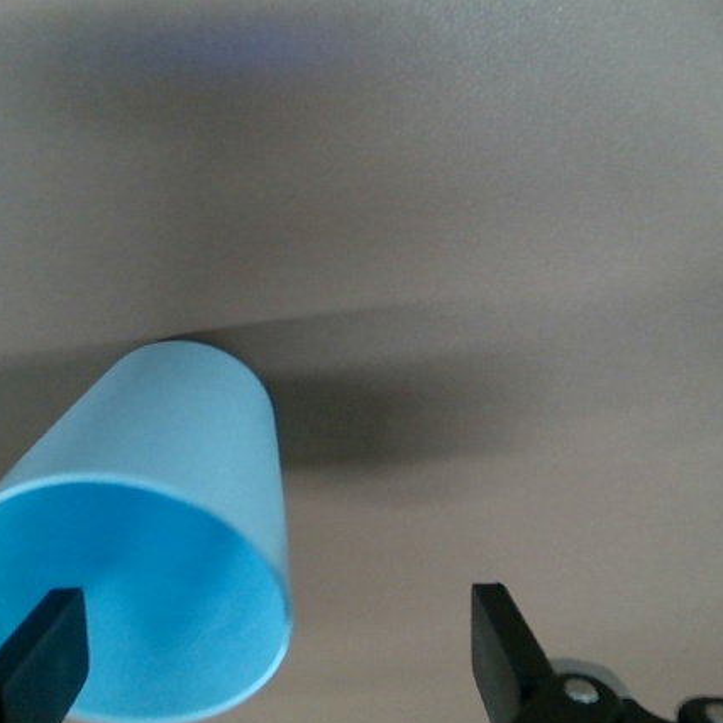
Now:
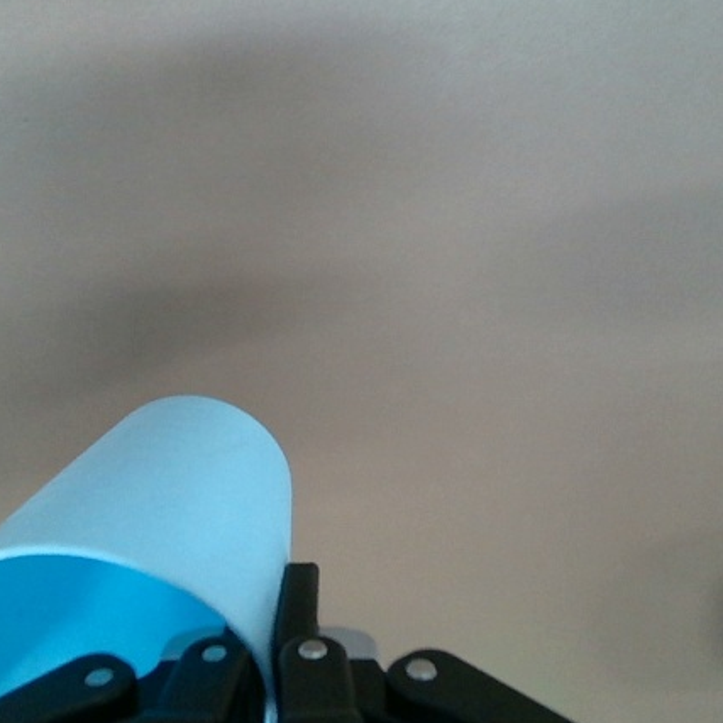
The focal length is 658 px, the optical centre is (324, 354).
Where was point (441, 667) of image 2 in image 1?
on the gripper
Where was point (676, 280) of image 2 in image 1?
[404, 540]
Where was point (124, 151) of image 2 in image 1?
out of view
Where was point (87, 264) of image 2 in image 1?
out of view
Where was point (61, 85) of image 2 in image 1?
out of view
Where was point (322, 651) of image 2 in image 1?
on the gripper
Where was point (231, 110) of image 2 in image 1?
out of view
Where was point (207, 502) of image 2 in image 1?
moved
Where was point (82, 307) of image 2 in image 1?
out of view
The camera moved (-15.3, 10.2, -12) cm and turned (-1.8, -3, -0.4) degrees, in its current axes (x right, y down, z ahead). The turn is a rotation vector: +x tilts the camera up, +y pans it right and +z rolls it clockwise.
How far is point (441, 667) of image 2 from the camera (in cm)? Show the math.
Match in image 1: it moves with the camera, so can't triangulate
Depth ≈ 10.8 cm
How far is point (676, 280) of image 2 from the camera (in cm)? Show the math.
Match in image 1: (404, 540)
Lens distortion: small
Without the rotation = (404, 540) rotated by (1.8, 3, 0.4) degrees = (437, 520)
Disparity in y = 520 - 280 = 240 px
Pixels from centre = 520 - 354 = 166 px
Depth = (focal length · move down - pixels from centre · move ahead) / disparity = (658 · 10.2 - 166 · (-12)) / 240 = (6711.6 - (-1992)) / 240 = 8703.6 / 240 = 36.3 cm
